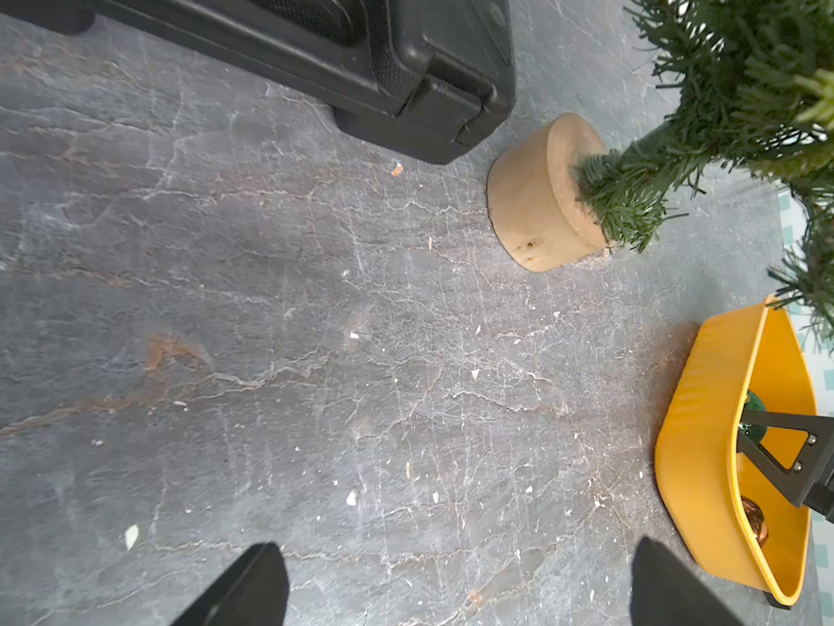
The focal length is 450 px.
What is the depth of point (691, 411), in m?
0.373
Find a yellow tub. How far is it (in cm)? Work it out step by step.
Pixel: (744, 354)
Edges: (727, 578), (743, 308)
Span in the image = sqrt((743 - 727)**2 + (578 - 308)**2) = 270 px
Actual span ~ 23.2 cm
Distance = focal length * actual span / span in the image = 450 * 23.2 / 270 = 38.7 cm
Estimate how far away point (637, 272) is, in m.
0.402
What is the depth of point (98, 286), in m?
0.150
